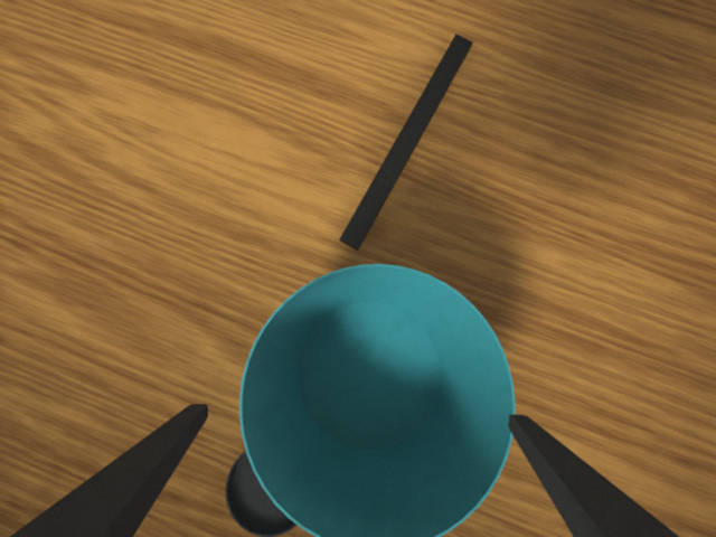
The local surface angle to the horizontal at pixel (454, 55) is 0 degrees.
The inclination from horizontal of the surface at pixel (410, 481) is 82 degrees.
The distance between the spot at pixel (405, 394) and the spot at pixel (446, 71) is 25.8 centimetres.
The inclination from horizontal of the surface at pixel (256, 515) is 1 degree.
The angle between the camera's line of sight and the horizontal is 81 degrees.
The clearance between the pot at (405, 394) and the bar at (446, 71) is 3.8 centimetres.
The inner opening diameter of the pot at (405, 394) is 12.9 centimetres.
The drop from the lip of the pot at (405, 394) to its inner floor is 9.3 centimetres.
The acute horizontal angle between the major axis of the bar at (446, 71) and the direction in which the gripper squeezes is 63 degrees.
